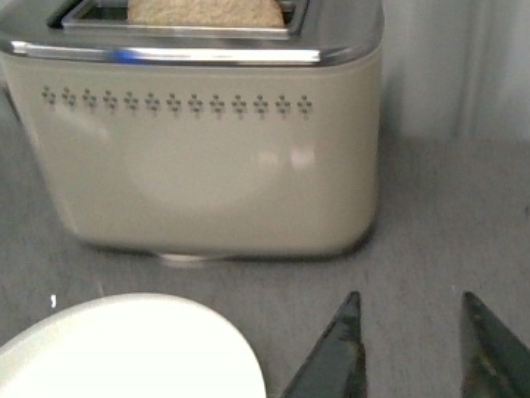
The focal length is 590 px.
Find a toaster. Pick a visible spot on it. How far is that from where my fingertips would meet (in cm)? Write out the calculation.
Where the fingertips would meet: pixel (396, 307), depth ≈ 10.0 cm
Toaster: pixel (184, 140), depth ≈ 37.8 cm
Ahead = object depth - fingertip depth = 37.8 - 10.0 = 27.8 cm
Right of the fingertips ≈ -11.5 cm
Down from the fingertips ≈ -4.6 cm
Total distance = √(ahead² + right² + down²) = √(27.8² + (-11.5)² + (-4.6)²) = 30.4 cm
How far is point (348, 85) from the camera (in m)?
0.36
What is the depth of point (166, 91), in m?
0.36
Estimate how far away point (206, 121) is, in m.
0.37
